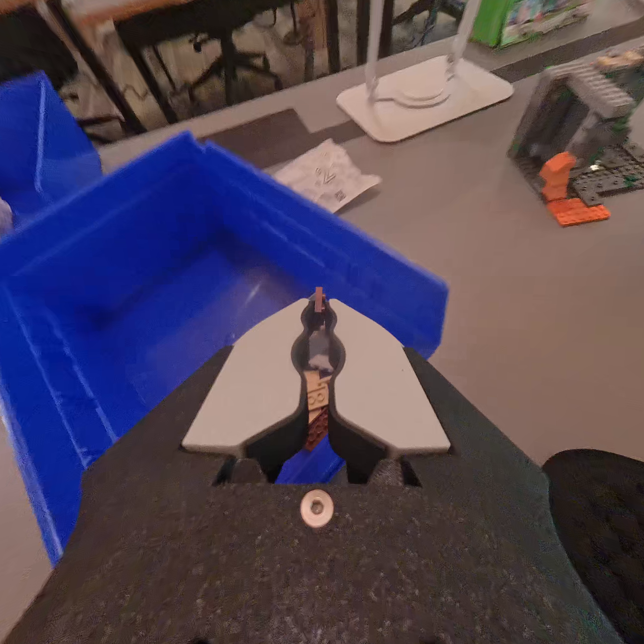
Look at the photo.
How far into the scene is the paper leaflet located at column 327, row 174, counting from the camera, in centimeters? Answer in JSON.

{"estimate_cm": 32.2}

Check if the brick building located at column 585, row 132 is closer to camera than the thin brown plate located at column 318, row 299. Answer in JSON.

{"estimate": false}

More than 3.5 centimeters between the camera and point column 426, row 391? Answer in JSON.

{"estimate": true}

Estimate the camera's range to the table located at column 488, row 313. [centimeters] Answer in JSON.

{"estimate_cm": 24.7}

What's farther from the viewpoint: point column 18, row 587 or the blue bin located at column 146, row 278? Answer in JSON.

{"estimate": "blue bin located at column 146, row 278"}

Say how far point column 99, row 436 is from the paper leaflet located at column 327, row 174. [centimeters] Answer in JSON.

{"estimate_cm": 32.6}

